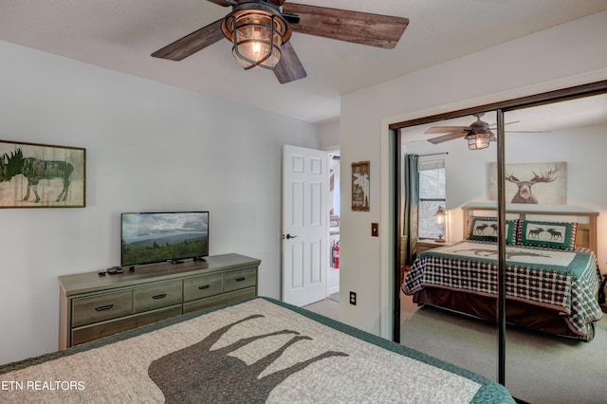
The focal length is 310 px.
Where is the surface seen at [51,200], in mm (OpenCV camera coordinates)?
(-1894, -11, 2297)

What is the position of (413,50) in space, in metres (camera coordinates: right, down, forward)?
(0.80, -1.10, 2.22)

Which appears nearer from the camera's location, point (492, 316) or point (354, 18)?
point (354, 18)

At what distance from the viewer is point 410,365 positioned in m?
1.17

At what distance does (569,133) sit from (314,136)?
285 cm

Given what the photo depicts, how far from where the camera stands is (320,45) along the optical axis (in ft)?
6.98

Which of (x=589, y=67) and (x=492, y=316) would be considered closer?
(x=589, y=67)

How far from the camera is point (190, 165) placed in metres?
3.08

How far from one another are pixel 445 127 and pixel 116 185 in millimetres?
2782

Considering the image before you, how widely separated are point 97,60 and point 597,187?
141 inches

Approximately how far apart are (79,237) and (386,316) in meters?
2.67

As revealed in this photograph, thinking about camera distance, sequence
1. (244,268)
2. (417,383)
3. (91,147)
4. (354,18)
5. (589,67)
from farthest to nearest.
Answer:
(244,268)
(91,147)
(589,67)
(354,18)
(417,383)

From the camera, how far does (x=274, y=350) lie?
1.26 m

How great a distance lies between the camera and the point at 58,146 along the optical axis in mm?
2330

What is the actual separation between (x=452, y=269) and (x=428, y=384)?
156cm

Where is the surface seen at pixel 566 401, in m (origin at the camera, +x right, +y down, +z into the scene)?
(1.65, 1.25, 1.91)

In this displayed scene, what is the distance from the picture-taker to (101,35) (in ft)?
6.72

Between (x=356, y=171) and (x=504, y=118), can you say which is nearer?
(x=504, y=118)

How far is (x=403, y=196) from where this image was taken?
2756mm

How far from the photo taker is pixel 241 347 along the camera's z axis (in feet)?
4.23

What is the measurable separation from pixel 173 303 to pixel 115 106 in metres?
1.74

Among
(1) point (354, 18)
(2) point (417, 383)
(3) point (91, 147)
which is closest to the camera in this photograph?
(2) point (417, 383)

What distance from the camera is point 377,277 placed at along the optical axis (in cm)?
283
